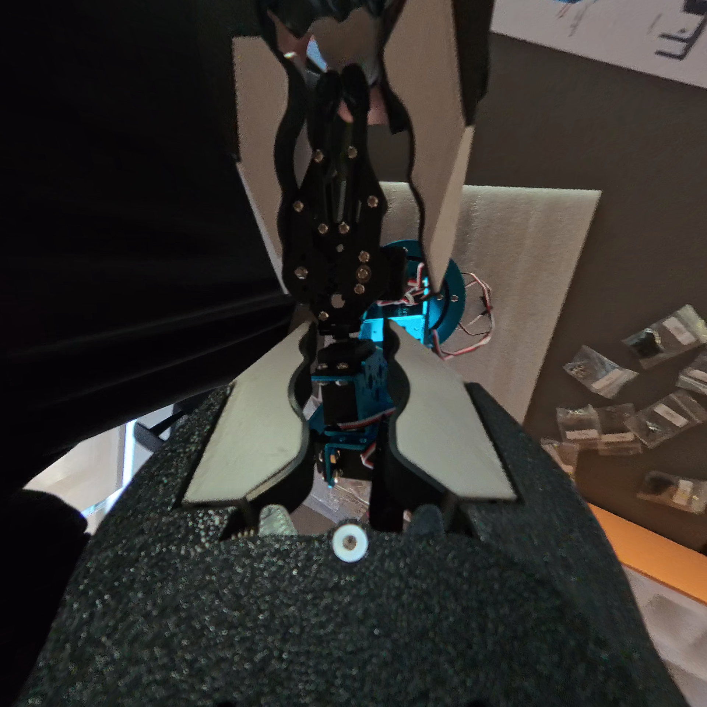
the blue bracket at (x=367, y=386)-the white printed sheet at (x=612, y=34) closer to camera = The blue bracket.
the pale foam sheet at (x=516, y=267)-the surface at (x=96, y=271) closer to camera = The surface at (x=96, y=271).
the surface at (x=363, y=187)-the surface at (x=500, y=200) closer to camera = The surface at (x=363, y=187).
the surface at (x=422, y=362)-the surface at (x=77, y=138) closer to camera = The surface at (x=422, y=362).
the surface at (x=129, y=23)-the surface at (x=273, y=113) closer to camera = The surface at (x=273, y=113).
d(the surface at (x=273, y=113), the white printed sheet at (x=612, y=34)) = 36.4 centimetres.
